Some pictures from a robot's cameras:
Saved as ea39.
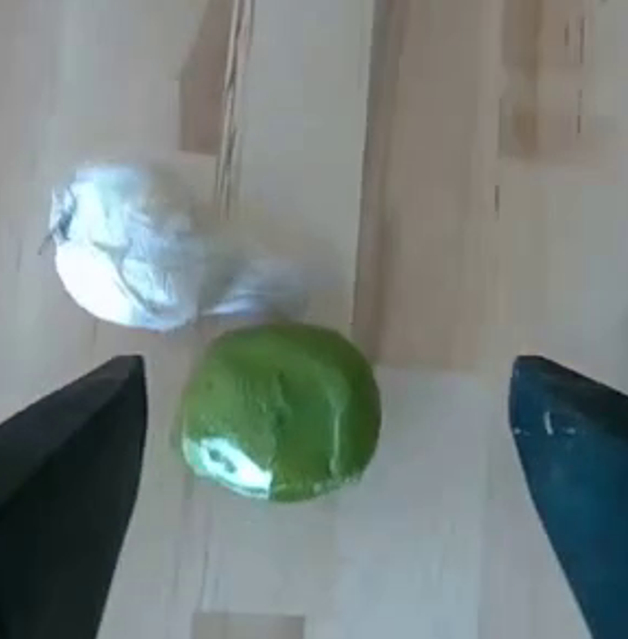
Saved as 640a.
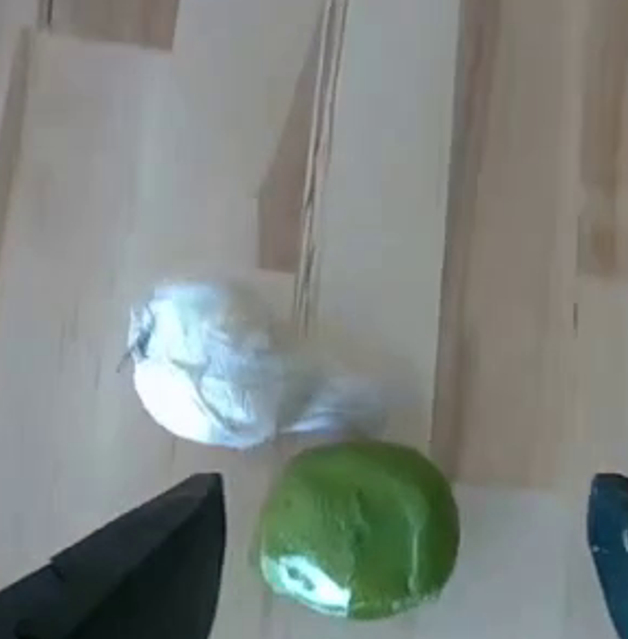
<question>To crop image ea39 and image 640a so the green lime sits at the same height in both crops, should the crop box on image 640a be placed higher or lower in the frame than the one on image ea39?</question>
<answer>lower</answer>
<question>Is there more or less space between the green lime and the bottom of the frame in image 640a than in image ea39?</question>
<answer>less</answer>
